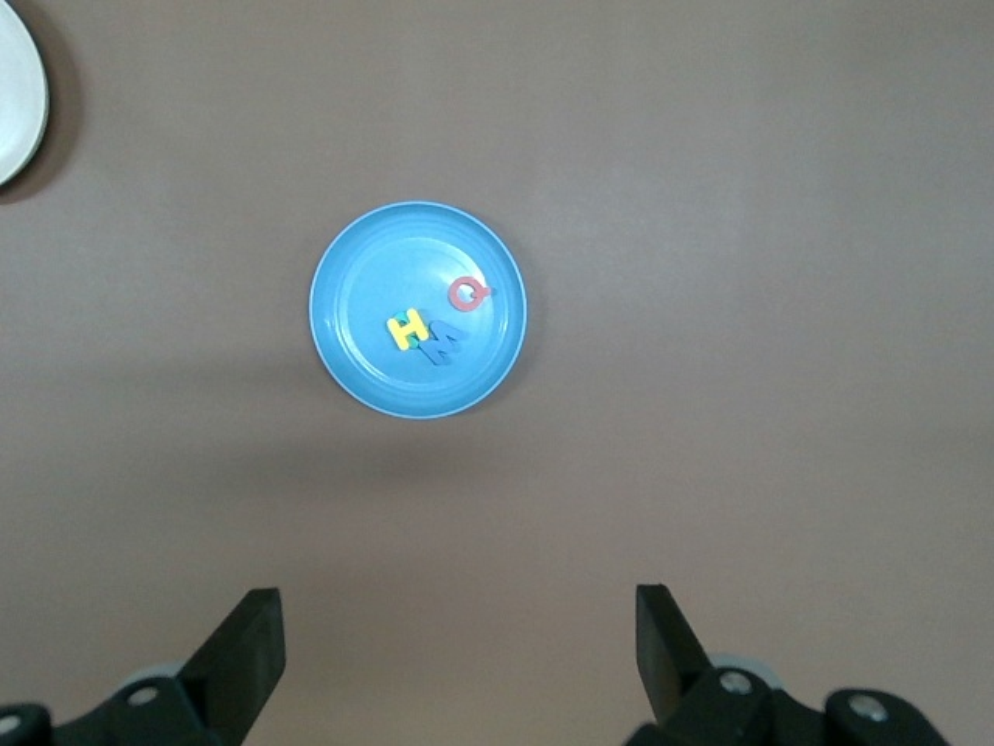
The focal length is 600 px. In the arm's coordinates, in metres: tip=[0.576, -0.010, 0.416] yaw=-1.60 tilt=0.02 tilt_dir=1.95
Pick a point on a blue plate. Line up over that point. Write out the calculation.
Blue plate: at (350, 272)
Going straight down, the gripper lands at: (494, 386)
Offset right in the picture ≈ -0.132 m
Offset up in the picture ≈ 0.106 m
Picture right, in the arm's axes = (cos(yaw), sin(yaw)) = (cos(-1.60), sin(-1.60)) = (-0.029, -1.000)
Picture up, in the arm's axes = (-sin(yaw), cos(yaw)) = (1.000, -0.029)
Move = offset right × picture right + offset up × picture up = -0.132 × (-0.029, -1.000) + 0.106 × (1.000, -0.029) = (0.110, 0.129) m
Target = tip + move = (0.576, -0.010) + (0.110, 0.129) = (0.686, 0.119) m
Distance to move = √(0.110² + 0.129²) = 0.170 m
Lined up to begin with (within 0.02 m)? 0.170 ≥ 0.02, so no
